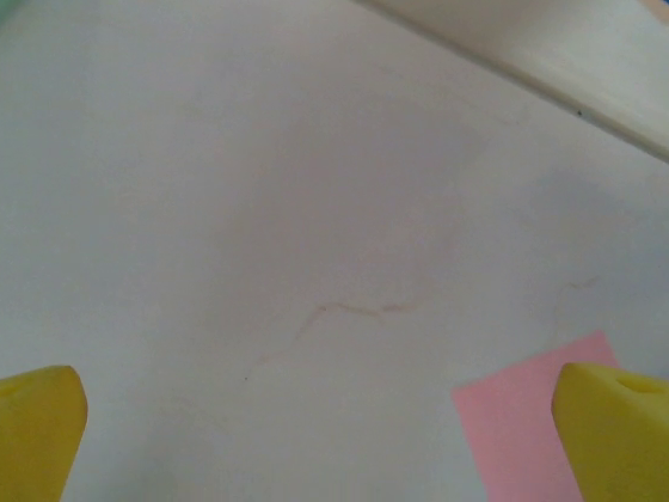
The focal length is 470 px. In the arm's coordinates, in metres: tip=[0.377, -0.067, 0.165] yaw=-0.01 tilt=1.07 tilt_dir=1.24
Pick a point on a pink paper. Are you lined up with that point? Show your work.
Pink paper: at (504, 409)
Spot straight below the gripper: (151, 444)
Error right in the picture ≈ 0.227 m
Error up in the picture ≈ 0.029 m
Picture right, in the arm's axes = (cos(yaw), sin(yaw)) = (cos(-0.01), sin(-0.01)) = (1.000, -0.010)
Picture up, in the arm's axes = (-sin(yaw), cos(yaw)) = (0.010, 1.000)
Move = error right × picture right + error up × picture up = 0.227 × (1.000, -0.010) + 0.029 × (0.010, 1.000) = (0.227, 0.027) m
New position = tip + move = (0.377, -0.067) + (0.227, 0.027) = (0.604, -0.040) m
Distance to move = √(0.227² + 0.027²) = 0.229 m
Lined up (within 0.02 m)? 0.229 ≥ 0.02, so no
